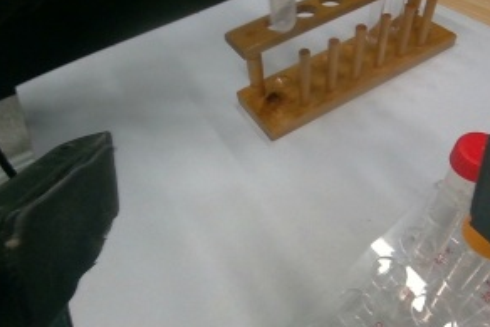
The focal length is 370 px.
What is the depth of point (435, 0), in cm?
34.5
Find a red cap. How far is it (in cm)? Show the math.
Position in the image: (470, 146)
Edge pixels: (461, 174), (472, 132)
Span in the image = √((472 − 461)² + (174 − 132)²) = 43 px
Real span ≈ 2.0 cm
Depth = focal length × real span / span in the image = 370 × 2.0 / 43 = 17.2 cm
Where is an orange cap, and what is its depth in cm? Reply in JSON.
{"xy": [477, 247], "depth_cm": 13.4}
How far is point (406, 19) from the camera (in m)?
0.348
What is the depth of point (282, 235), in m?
0.273
